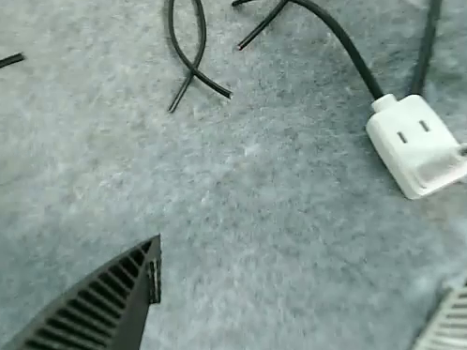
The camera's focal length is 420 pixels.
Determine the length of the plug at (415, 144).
I'd put the plug at (415, 144) at 5.6 centimeters.
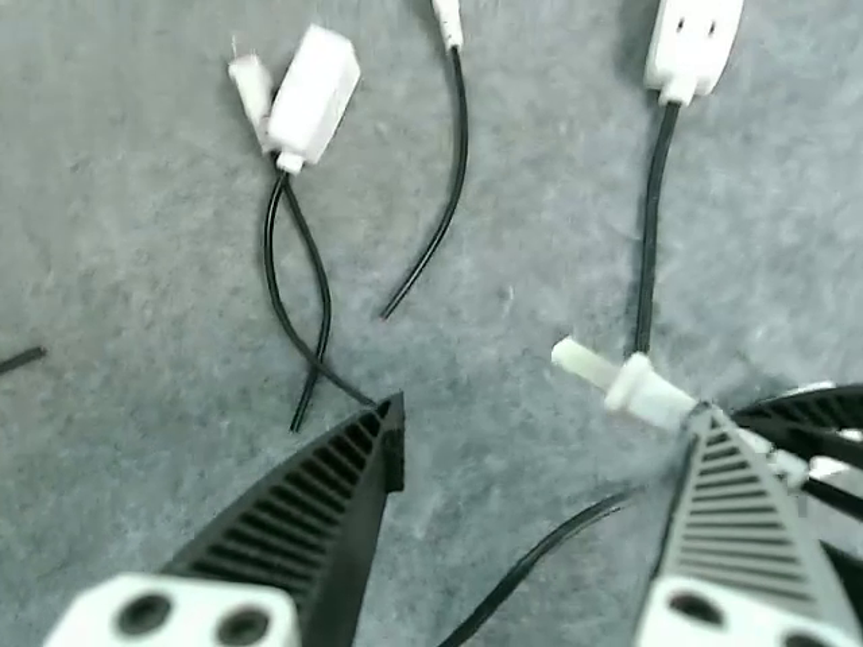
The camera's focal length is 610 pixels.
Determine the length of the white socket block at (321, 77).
I'd put the white socket block at (321, 77) at 5.7 centimeters.
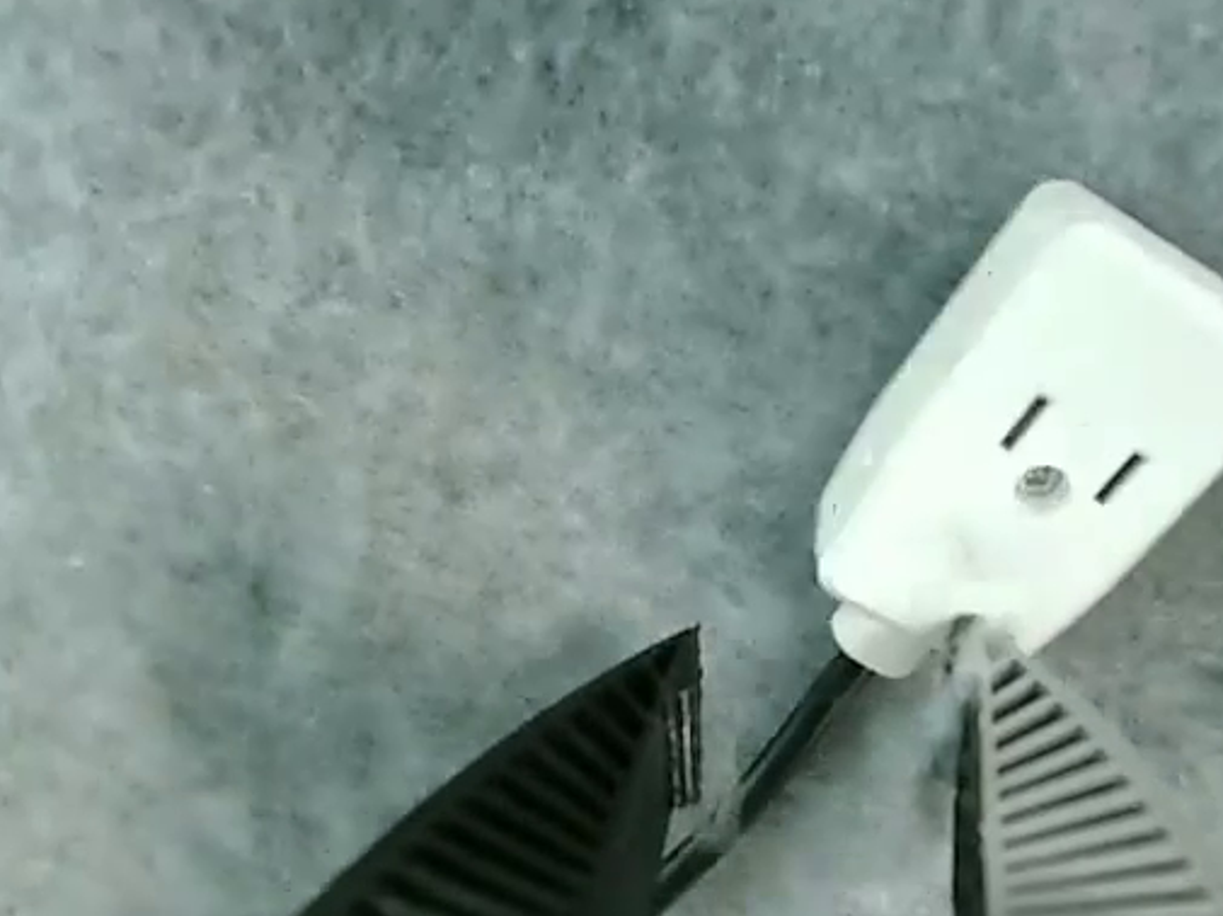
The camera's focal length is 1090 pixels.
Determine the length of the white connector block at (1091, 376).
I'd put the white connector block at (1091, 376) at 5.5 centimeters.
